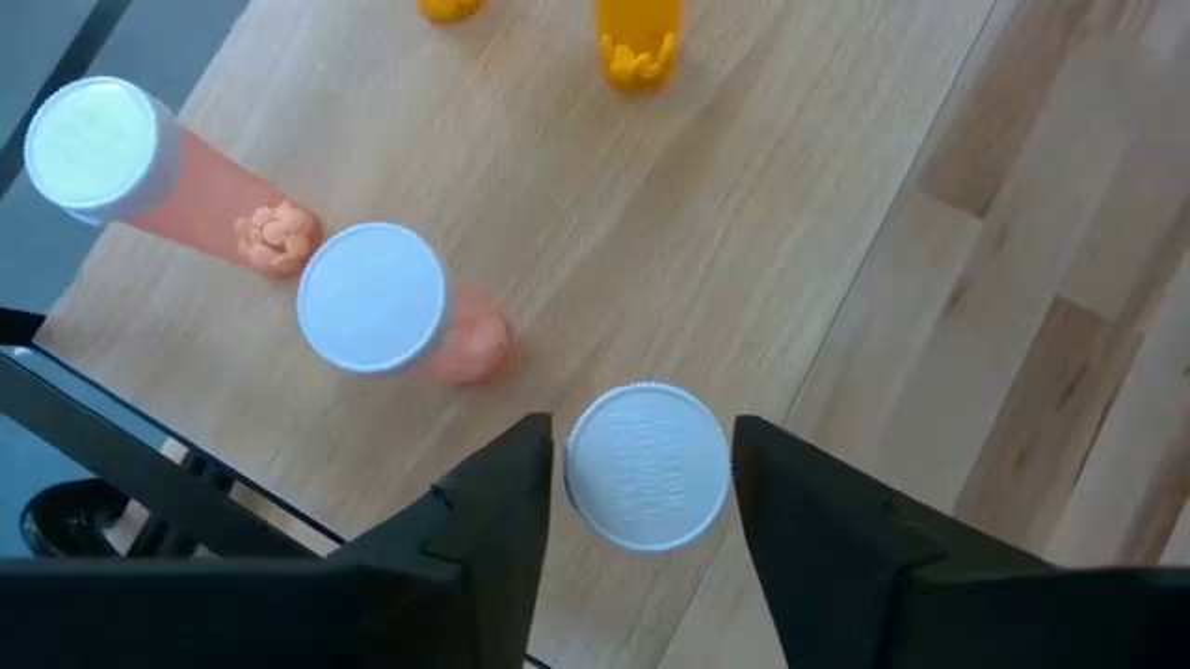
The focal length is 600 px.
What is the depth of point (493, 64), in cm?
17.0
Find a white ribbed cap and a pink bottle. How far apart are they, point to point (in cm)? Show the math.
White ribbed cap: pixel (105, 131), depth ≈ 11.0 cm
Pink bottle: pixel (118, 164), depth ≈ 10.9 cm
Offset across the image ≈ 0.7 cm
Depth offset = 11.0 − 10.9 = 0.1 cm
Distance = √(offset across the image² + depth offset²) = √(0.7² + 0.1²) = 0.7 cm
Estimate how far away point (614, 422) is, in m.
0.10
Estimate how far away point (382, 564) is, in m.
0.06
